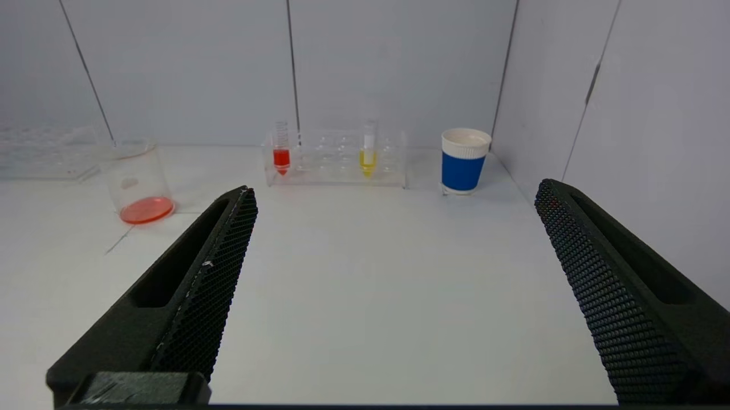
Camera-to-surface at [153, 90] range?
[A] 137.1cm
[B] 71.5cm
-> B
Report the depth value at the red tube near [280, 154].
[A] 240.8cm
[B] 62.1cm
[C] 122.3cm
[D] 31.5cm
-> B
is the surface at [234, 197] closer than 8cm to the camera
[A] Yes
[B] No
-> B
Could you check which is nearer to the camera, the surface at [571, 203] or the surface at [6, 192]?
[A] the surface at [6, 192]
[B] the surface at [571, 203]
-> B
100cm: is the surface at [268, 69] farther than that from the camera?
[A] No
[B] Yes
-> A
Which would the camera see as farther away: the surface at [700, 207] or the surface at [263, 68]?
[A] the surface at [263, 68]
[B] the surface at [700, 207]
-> A
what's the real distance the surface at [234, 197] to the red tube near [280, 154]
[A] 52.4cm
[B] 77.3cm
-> A
